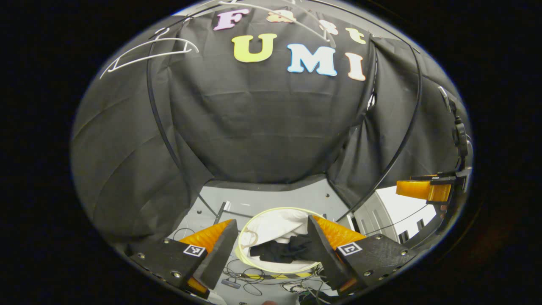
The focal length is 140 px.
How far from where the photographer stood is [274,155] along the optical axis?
1.10m

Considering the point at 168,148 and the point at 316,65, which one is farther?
the point at 316,65

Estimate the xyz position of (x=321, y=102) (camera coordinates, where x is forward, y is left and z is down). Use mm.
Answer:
(844, -363, -417)

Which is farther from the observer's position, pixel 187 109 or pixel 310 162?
pixel 310 162

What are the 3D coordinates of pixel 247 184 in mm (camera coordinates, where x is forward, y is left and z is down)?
(1260, 221, 334)

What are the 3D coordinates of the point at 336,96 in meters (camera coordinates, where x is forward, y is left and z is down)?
(0.822, -0.488, -0.477)

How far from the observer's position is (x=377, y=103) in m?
0.73

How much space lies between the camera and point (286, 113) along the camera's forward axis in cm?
89.8

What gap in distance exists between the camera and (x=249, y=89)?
80.7 centimetres

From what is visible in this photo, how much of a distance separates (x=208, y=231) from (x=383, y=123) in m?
1.13

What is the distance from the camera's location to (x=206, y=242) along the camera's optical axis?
0.303 ft

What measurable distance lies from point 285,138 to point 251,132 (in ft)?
0.85

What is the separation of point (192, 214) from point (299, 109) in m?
1.31

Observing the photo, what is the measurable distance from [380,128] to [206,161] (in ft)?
4.93

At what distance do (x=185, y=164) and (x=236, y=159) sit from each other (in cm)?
46.9

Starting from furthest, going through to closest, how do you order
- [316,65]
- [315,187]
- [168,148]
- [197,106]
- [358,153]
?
1. [315,187]
2. [358,153]
3. [197,106]
4. [316,65]
5. [168,148]

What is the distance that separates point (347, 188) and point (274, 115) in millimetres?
1015

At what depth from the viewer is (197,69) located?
0.68 meters

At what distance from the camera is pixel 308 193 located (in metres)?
1.17

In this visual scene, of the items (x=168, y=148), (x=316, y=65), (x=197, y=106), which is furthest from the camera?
(x=197, y=106)

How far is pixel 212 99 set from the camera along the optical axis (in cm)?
82.5

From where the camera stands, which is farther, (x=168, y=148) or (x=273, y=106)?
(x=273, y=106)

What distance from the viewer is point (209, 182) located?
126.7cm
